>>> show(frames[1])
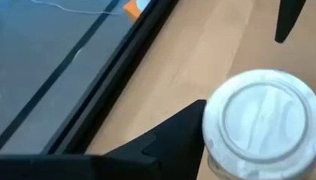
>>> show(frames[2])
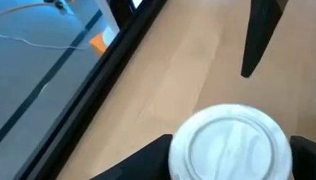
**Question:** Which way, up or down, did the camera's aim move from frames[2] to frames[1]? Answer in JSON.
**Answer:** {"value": "down"}

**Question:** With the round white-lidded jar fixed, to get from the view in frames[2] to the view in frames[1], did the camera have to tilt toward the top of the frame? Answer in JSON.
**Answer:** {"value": "no"}

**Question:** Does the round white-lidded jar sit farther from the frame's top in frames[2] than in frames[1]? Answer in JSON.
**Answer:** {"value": "yes"}

